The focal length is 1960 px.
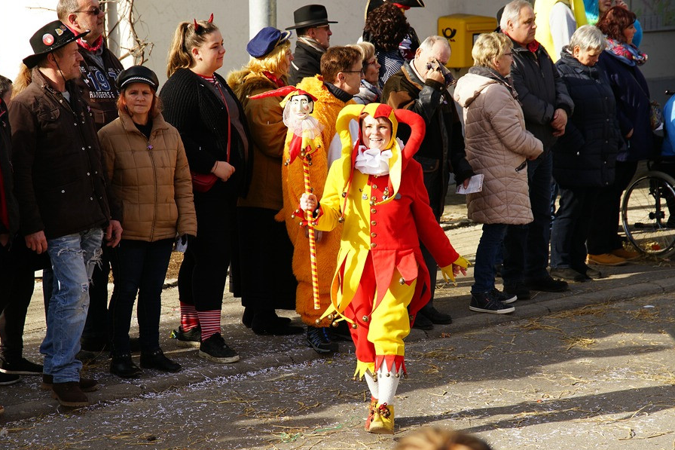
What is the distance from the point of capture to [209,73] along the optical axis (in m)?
13.3

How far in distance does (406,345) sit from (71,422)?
359 centimetres

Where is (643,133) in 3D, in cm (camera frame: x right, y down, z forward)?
(287, -85, 1834)

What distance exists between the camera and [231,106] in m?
13.4

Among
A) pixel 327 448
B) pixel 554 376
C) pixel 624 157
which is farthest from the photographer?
pixel 624 157

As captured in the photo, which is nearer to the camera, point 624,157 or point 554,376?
point 554,376

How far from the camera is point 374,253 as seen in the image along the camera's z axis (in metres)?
11.1

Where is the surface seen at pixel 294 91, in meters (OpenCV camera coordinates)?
(-0.29, -0.90, 13.18)

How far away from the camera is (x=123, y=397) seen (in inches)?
468

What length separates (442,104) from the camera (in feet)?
47.7

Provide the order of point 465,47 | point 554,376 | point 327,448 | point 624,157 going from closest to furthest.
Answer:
point 327,448, point 554,376, point 624,157, point 465,47

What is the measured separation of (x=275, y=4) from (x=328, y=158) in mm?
2497

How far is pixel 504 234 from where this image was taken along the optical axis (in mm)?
15497

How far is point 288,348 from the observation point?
13.7 meters

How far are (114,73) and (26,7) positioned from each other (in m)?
6.11

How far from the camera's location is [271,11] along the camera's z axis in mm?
15146

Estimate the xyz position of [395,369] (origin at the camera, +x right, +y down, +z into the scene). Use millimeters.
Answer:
(316, 792, 10713)

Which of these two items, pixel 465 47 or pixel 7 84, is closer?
pixel 7 84

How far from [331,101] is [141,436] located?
3626 millimetres

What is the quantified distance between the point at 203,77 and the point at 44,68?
6.92ft

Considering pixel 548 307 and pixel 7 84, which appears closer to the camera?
pixel 7 84

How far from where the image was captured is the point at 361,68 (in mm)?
13692

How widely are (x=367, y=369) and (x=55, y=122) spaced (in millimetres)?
2263
